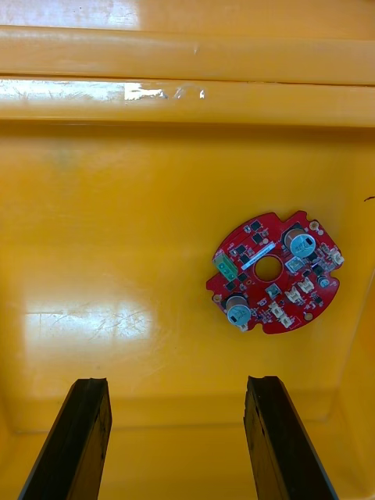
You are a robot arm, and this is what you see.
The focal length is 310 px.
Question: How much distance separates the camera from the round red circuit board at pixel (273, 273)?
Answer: I'd estimate 22.0 cm.

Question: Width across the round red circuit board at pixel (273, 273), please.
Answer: I'd say 8.8 cm.

